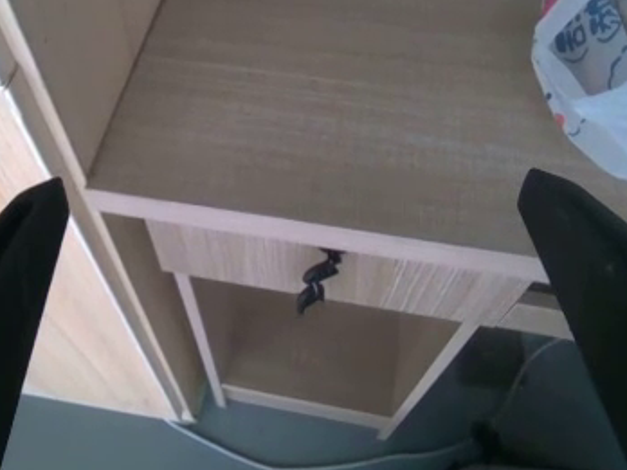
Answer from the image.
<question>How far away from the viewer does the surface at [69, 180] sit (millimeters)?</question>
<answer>371 millimetres</answer>
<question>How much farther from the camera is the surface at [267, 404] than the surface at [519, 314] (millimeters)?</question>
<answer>499 millimetres</answer>
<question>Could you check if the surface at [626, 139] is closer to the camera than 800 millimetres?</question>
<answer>Yes</answer>
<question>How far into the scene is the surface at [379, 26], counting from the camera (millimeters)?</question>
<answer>488 millimetres</answer>
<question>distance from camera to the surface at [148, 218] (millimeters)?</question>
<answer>439 millimetres</answer>
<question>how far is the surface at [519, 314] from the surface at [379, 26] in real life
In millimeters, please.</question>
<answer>259 millimetres</answer>
